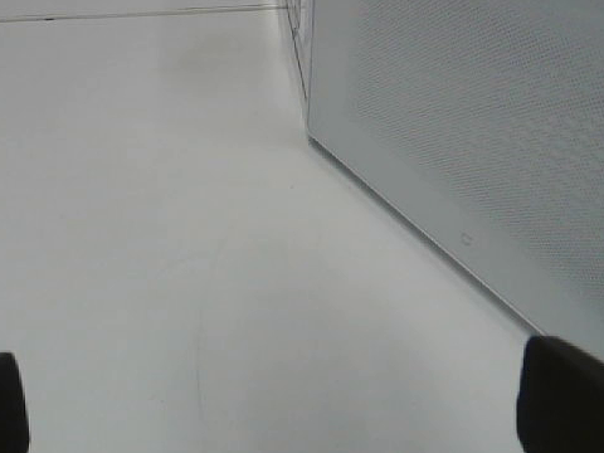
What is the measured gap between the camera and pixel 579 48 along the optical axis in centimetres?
30.9

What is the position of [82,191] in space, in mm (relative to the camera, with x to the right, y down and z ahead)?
(-188, -30, 522)

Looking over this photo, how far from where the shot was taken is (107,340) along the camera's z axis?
1.398 feet

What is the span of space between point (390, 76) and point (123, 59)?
344mm

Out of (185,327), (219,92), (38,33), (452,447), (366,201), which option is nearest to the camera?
(452,447)

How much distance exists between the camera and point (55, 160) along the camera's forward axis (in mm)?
548

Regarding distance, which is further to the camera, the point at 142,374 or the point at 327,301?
the point at 327,301

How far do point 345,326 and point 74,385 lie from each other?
186 millimetres

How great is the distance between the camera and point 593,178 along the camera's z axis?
33.5 centimetres

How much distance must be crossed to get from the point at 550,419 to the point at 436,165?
1.104ft

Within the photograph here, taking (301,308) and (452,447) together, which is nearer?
(452,447)

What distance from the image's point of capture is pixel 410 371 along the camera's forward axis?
0.418 metres

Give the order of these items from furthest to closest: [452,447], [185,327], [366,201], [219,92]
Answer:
[219,92], [366,201], [185,327], [452,447]

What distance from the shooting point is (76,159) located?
54.9 centimetres

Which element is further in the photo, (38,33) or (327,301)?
(38,33)

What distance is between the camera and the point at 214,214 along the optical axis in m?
0.509

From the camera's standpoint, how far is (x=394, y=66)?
1.397 ft

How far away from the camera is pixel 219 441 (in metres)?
0.382

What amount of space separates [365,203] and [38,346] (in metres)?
0.275

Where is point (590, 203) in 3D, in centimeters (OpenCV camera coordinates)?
(15.4, -1.3, 34.4)

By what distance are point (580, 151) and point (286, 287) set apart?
8.57 inches

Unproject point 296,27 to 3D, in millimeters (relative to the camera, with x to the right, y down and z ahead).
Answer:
(-6, -200, 623)

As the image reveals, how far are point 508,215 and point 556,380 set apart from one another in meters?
0.304
